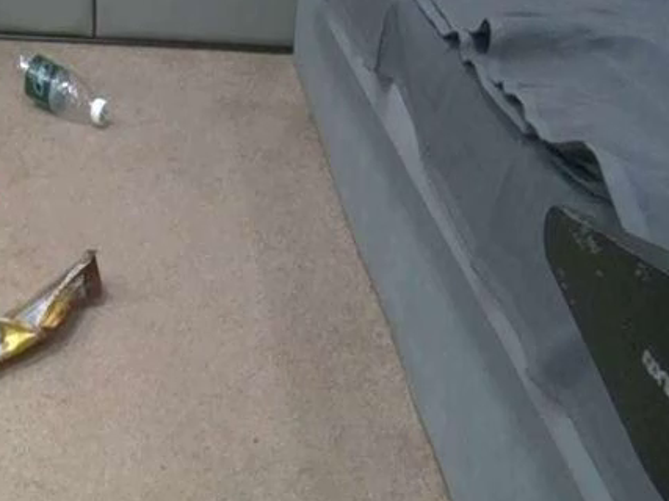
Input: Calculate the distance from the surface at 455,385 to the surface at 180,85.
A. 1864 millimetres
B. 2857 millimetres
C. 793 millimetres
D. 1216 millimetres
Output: C
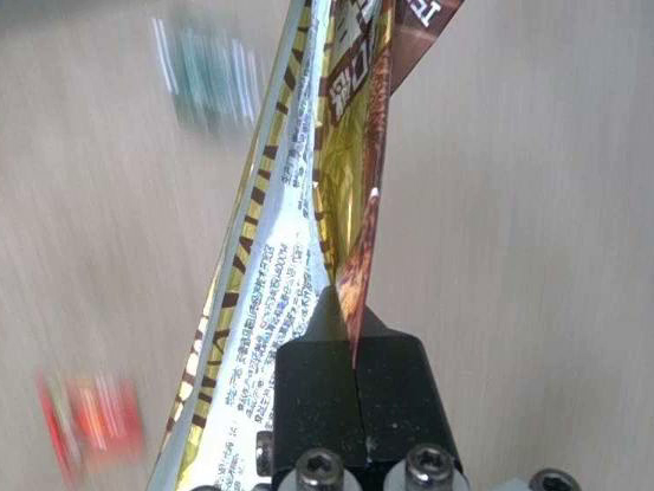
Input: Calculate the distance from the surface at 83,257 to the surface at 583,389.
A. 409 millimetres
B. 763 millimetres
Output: A
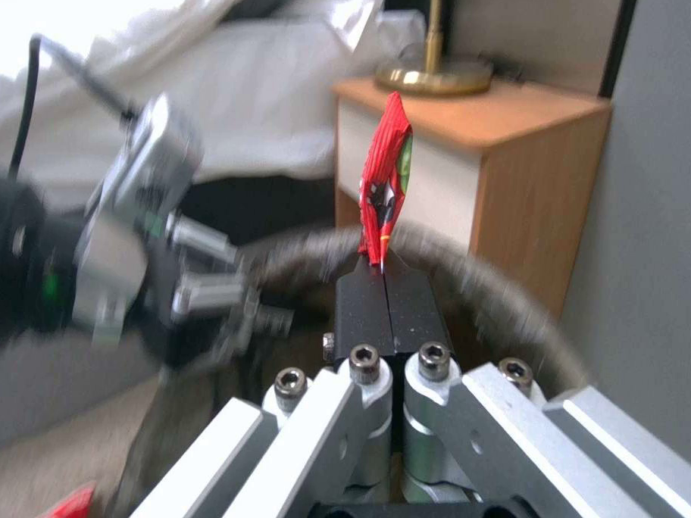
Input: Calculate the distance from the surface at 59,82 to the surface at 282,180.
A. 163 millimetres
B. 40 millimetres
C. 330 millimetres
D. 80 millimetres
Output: C
